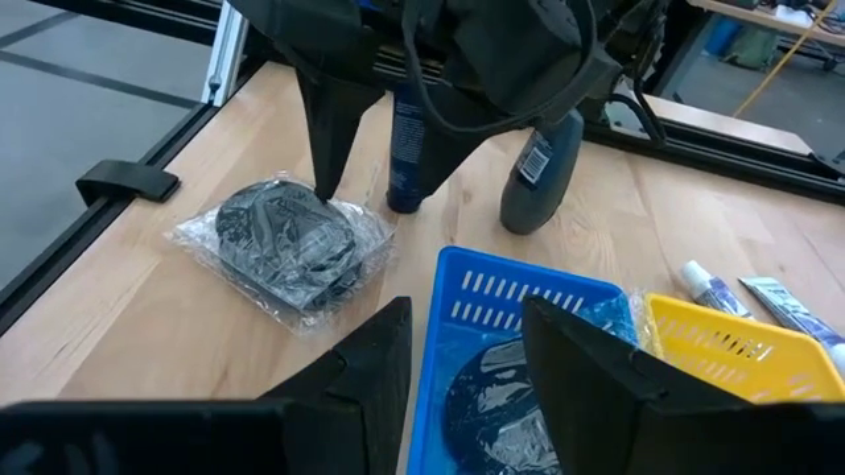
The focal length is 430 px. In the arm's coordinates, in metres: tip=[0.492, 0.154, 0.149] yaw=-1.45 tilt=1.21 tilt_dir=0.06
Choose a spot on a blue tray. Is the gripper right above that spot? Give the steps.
Blue tray: at (485, 283)
Spot straight below the gripper: (413, 448)
Gap right in the picture ≈ 0.043 m
Gap up in the picture ≈ 0.104 m
Picture right, in the arm's axes = (cos(yaw), sin(yaw)) = (cos(-1.45), sin(-1.45)) = (0.121, -0.993)
Picture up, in the arm's axes = (-sin(yaw), cos(yaw)) = (0.993, 0.121)
Move = gap right × picture right + gap up × picture up = 0.043 × (0.121, -0.993) + 0.104 × (0.993, 0.121) = (0.108, -0.030) m
Target = tip + move = (0.492, 0.154) + (0.108, -0.030) = (0.600, 0.124) m
Distance to move = √(0.108² + (-0.030)²) = 0.112 m
Lined up (within 0.02 m)? 0.112 ≥ 0.02, so no
